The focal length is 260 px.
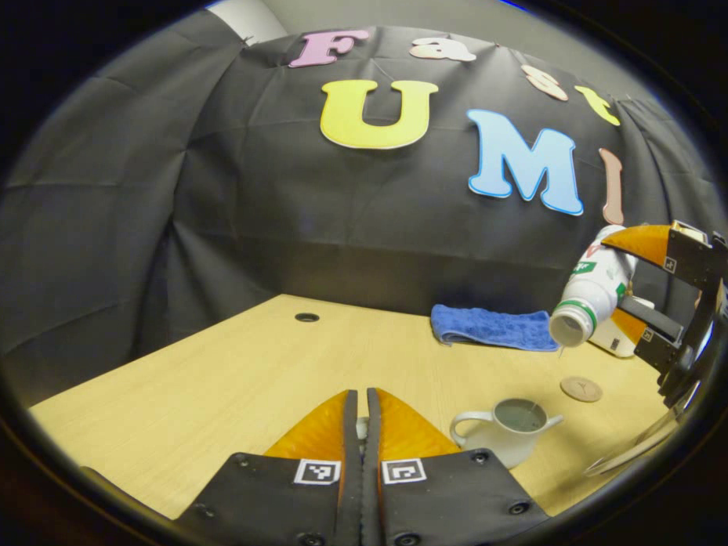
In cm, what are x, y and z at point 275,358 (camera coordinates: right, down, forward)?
(-14.0, 15.3, 35.4)

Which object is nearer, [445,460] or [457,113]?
[445,460]

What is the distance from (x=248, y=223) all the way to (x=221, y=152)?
30.6cm

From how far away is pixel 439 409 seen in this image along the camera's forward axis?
25.9cm

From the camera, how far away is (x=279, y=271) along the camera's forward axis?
71.0cm

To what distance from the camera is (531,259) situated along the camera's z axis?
1.873 feet

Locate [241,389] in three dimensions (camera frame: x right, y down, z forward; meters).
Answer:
(-0.151, 0.164, 0.249)

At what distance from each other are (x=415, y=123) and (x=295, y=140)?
34.7 cm

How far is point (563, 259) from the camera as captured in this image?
1.801 ft

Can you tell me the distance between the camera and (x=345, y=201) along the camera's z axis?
0.628 metres

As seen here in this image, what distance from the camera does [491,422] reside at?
15.8 centimetres

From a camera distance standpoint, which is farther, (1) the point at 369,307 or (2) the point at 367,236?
(1) the point at 369,307

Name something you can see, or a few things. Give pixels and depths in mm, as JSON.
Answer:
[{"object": "desk", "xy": [230, 385], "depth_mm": 253}]

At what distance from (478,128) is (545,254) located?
45.2 cm

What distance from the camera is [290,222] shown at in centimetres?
65.2

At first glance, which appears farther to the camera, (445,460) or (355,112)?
(355,112)

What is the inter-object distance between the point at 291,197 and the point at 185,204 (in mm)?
401

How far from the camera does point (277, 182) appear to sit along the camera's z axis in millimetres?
631
